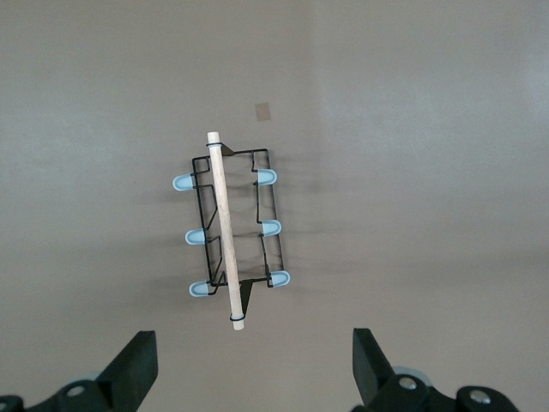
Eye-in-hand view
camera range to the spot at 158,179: 22.7 inches
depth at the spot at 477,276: 23.6 inches
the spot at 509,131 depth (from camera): 22.7 inches
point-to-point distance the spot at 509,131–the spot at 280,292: 19.4 inches
